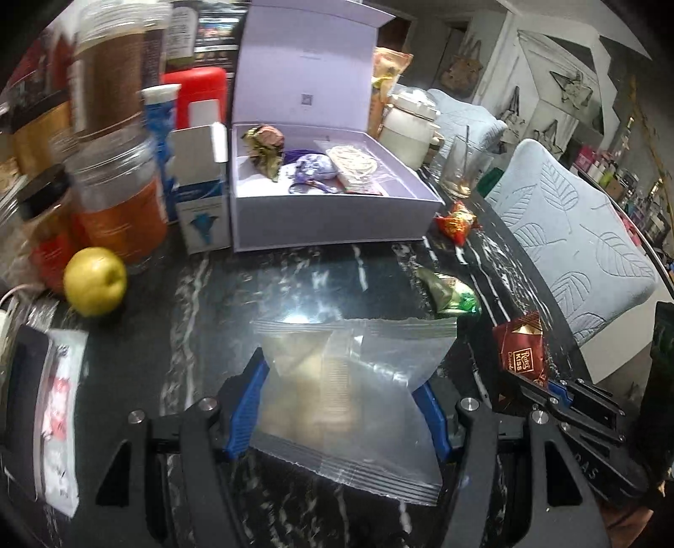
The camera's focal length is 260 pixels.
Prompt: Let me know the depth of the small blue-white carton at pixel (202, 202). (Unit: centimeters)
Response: I'd say 18.1 cm.

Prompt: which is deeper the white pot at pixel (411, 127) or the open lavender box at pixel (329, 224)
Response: The white pot is further away.

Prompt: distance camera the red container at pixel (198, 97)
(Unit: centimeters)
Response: Somewhere near 19.0 cm.

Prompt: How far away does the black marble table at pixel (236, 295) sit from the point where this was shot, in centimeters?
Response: I'd estimate 19.8 cm.

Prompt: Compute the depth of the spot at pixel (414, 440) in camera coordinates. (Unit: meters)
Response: It's about 0.084 m away.

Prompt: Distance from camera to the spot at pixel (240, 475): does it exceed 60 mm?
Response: Yes.

